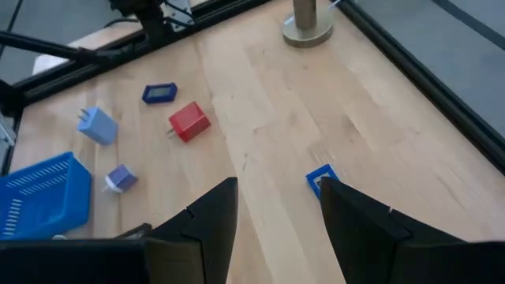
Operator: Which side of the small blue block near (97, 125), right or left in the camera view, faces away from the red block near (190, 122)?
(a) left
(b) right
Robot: (a) left
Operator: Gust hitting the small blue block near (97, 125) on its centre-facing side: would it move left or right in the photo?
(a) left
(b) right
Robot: (a) left
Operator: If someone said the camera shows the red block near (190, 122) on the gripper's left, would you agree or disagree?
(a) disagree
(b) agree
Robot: (b) agree
